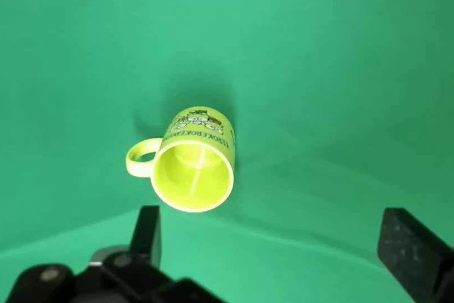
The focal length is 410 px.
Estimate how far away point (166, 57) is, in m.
0.46
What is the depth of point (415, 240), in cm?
13.5
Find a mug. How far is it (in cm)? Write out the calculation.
Location: (196, 172)
Endpoints: (154, 191), (234, 133)
Apparent size = sqrt((234 - 154)**2 + (191 - 133)**2) = 99 px
True size ~ 11.1 cm
Depth = focal length * true size / apparent size = 410 * 11.1 / 99 = 46.0 cm
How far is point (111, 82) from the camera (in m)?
0.48
